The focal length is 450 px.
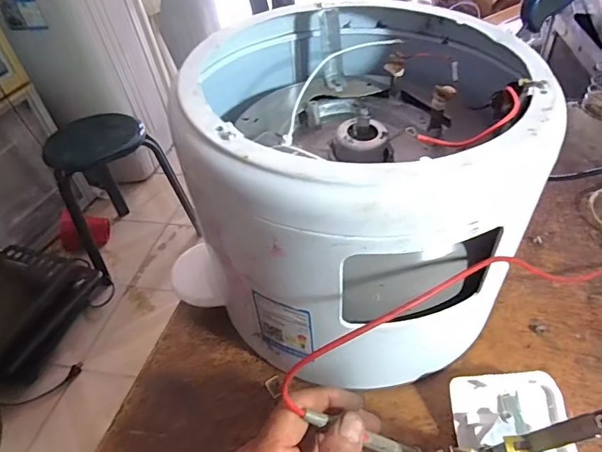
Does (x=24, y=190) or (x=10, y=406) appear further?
(x=24, y=190)

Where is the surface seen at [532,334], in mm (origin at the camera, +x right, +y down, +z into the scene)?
(202, 94, 373)

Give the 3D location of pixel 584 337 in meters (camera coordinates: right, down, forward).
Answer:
(0.247, 0.097, 0.370)

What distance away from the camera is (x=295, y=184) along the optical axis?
223 millimetres

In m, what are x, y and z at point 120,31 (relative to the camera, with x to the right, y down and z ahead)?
(-0.629, -0.685, 1.675)

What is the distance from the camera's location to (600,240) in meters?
0.442

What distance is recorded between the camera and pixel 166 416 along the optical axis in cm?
34.8

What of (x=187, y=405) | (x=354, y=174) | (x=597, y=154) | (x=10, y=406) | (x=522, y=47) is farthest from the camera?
(x=10, y=406)

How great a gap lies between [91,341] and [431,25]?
1280 mm

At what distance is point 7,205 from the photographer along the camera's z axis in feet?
4.847

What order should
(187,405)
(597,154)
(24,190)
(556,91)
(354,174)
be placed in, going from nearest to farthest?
(354,174) < (556,91) < (187,405) < (597,154) < (24,190)

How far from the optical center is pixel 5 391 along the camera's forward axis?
1.169 metres

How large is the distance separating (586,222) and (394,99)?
26.3 centimetres

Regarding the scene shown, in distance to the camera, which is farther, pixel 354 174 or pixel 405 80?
pixel 405 80

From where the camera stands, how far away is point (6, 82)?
4.680ft

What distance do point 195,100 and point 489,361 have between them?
300mm

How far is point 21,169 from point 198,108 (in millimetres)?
1505

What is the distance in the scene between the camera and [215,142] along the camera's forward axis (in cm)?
24.5

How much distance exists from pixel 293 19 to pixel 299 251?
0.801ft

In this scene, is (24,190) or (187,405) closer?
(187,405)

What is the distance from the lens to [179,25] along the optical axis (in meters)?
2.241

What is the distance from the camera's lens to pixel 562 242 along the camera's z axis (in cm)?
44.8

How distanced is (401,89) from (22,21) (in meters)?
1.507
